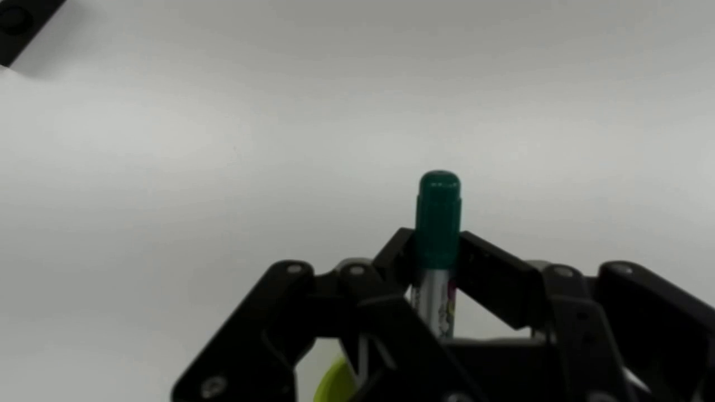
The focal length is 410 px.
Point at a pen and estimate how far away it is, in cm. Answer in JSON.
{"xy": [438, 199], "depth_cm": 14.7}
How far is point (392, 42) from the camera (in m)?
0.320
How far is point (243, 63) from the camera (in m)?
0.331
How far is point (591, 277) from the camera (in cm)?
12.2
